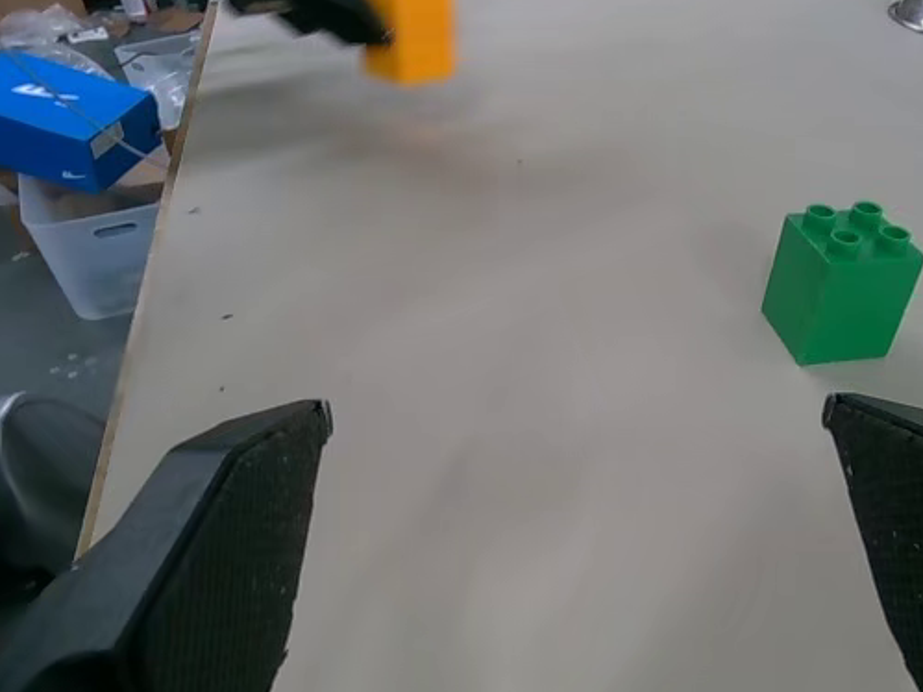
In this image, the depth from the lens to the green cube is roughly 21.1 centimeters.
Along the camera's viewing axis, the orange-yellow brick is 32.2 centimeters out.
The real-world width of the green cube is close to 4.2 centimeters.
